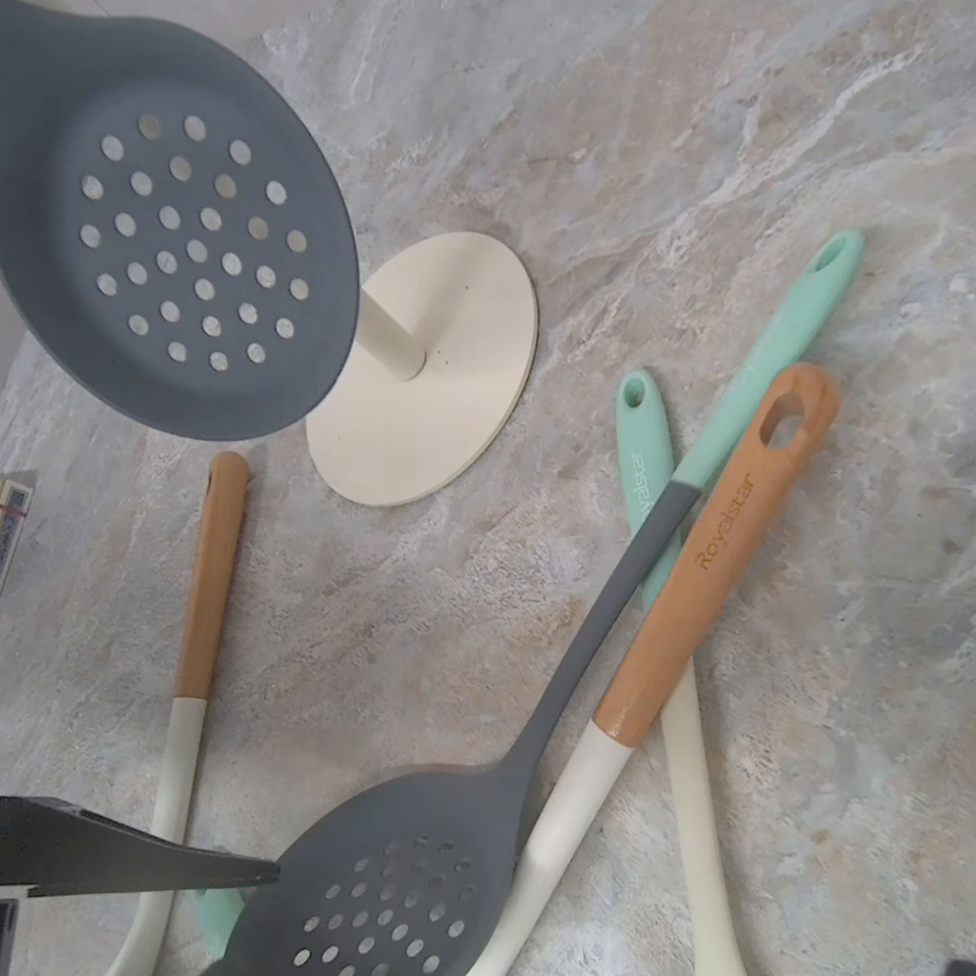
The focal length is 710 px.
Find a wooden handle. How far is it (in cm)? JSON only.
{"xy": [737, 515], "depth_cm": 22.4}
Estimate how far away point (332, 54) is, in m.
0.494
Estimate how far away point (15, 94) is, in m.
0.192
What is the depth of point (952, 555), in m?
0.228
